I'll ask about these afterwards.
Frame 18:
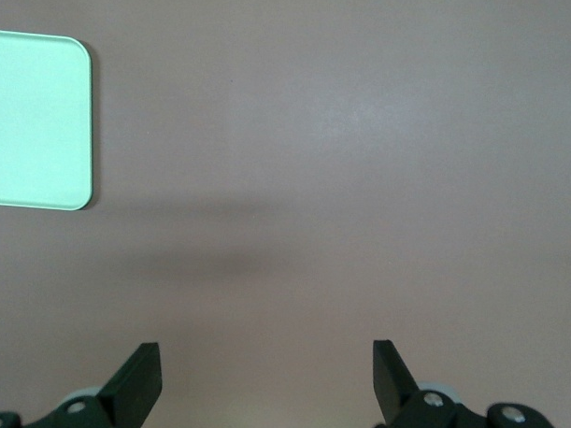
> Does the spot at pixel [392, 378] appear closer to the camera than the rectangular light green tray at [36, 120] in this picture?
yes
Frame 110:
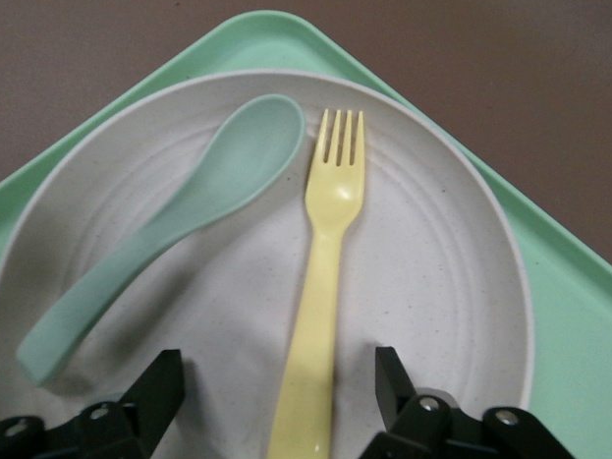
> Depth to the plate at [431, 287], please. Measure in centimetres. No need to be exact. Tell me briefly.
Maybe 16 centimeters.
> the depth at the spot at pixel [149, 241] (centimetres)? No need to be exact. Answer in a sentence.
Its depth is about 15 centimeters.
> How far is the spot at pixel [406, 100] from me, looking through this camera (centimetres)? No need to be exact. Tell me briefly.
Estimated at 18 centimeters.
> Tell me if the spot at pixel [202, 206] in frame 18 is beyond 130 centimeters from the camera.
no
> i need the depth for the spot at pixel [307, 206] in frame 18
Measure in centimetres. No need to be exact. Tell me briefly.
59 centimeters or so.
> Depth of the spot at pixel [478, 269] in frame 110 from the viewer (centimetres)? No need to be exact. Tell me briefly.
Estimated at 16 centimeters.
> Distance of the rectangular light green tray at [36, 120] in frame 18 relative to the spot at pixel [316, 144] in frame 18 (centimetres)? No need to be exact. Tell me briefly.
Somewhere around 44 centimeters.
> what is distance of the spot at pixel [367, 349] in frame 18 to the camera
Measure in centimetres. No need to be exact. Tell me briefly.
Depth: 63 centimeters.
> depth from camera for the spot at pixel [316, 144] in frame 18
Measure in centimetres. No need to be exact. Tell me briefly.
57 centimeters from the camera.
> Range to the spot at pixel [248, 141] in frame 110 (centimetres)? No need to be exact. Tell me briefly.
Around 17 centimeters.
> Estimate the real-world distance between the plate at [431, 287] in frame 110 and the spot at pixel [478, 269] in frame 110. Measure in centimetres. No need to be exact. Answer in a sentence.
I'd say 2 centimeters.
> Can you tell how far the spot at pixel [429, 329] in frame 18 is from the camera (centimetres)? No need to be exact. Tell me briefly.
62 centimeters or so.
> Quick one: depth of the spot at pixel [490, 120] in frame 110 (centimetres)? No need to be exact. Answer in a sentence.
Its depth is about 20 centimeters.
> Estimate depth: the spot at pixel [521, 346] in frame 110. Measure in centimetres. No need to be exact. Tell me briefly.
Maybe 14 centimeters.
